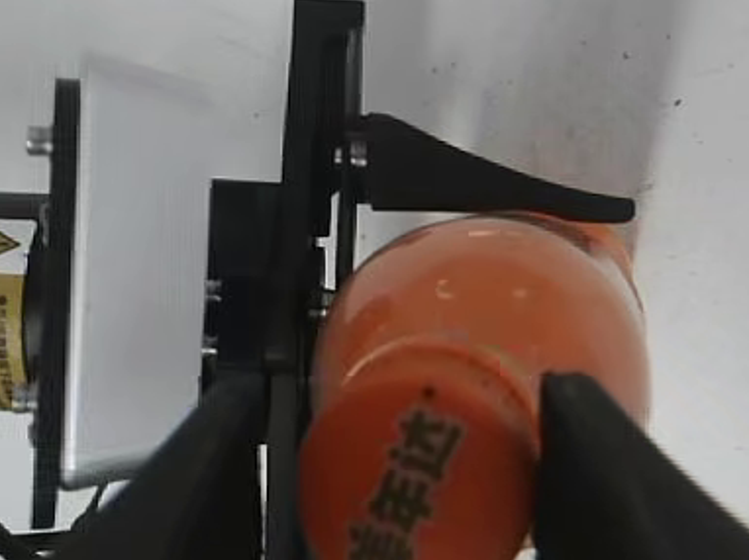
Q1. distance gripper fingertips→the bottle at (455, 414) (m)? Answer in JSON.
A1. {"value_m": 0.012}

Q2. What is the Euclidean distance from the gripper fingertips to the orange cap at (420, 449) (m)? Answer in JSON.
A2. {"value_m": 0.008}

